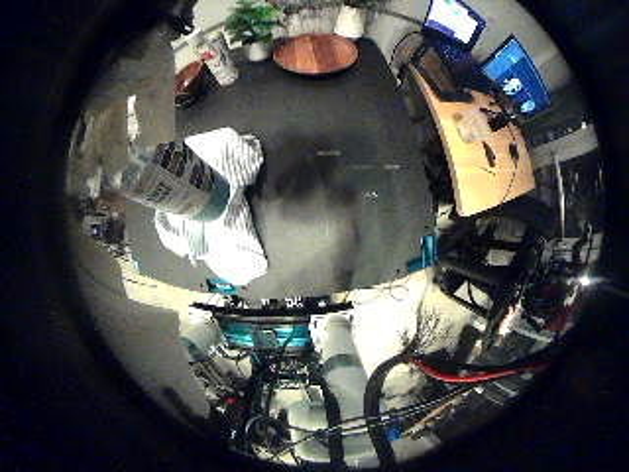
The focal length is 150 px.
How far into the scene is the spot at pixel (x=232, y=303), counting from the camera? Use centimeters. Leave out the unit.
37.9
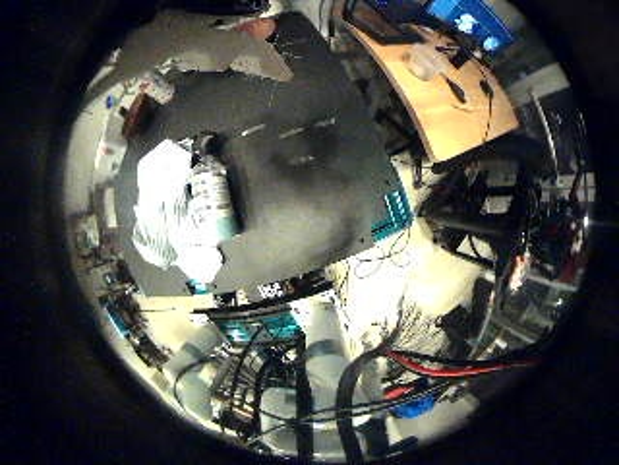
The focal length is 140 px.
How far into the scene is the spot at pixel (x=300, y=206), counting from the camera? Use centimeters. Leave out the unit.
27.6
